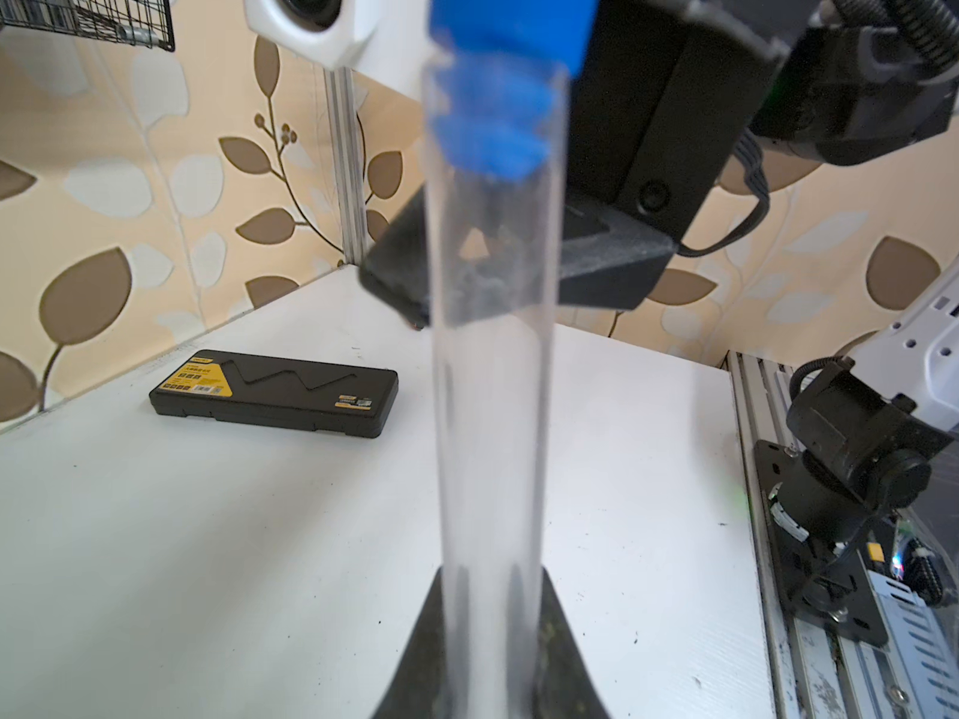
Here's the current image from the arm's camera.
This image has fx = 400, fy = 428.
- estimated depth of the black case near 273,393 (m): 0.437
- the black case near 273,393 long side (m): 0.250
